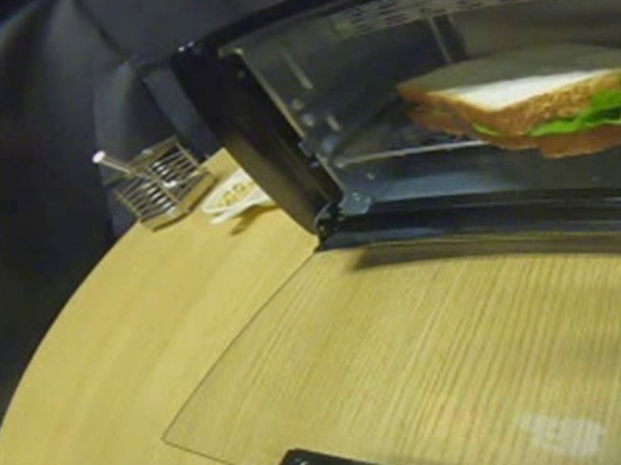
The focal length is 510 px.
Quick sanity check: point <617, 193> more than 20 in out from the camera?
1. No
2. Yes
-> 1
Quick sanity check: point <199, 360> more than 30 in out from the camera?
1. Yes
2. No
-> 2
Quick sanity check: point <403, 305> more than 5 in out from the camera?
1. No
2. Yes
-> 2
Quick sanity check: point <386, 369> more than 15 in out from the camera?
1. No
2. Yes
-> 1
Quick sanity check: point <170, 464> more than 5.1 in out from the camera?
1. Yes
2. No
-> 1
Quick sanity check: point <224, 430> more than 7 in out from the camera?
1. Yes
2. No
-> 1
